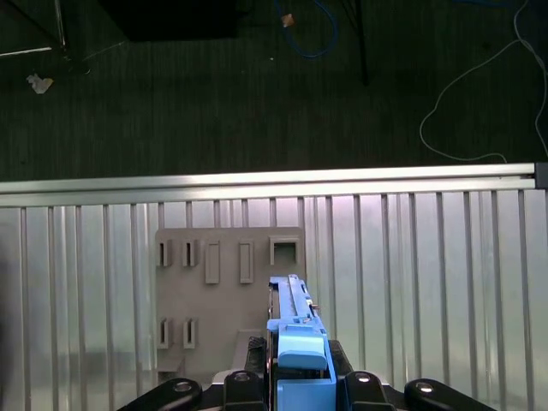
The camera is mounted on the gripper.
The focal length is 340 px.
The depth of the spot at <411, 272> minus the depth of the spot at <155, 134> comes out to -82.6 centimetres.
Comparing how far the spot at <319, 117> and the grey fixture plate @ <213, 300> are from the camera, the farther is the spot at <319, 117>.
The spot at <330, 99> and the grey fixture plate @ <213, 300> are 106.3 centimetres apart.
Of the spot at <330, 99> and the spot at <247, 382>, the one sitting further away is the spot at <330, 99>.
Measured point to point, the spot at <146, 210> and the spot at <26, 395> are 31.3 centimetres apart.
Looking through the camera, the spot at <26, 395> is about 47.7 centimetres away.
